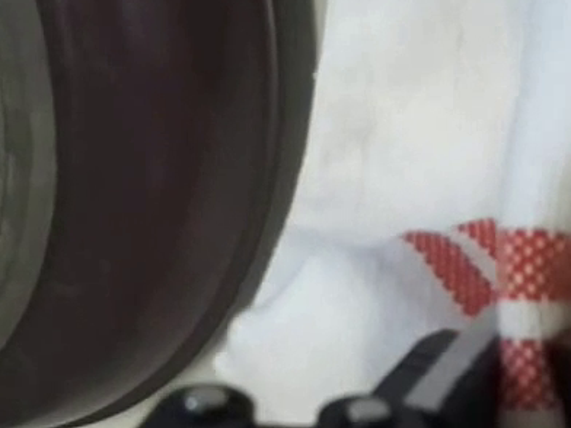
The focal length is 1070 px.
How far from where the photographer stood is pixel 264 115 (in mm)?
319

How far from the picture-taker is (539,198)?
151mm

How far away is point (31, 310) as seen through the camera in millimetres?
310

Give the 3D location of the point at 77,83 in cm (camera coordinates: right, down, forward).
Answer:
(-5.5, -3.4, 28.5)

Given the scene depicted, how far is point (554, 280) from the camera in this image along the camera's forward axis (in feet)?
0.495

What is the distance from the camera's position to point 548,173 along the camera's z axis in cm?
15.1

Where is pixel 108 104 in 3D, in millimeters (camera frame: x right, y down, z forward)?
(-47, -29, 289)

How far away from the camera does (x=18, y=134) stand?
29.3cm

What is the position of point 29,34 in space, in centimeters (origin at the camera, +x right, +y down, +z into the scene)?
(-6.6, -4.7, 28.1)

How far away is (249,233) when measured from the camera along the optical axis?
0.333 m

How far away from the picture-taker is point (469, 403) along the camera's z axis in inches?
5.02

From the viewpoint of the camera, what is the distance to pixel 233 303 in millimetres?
343
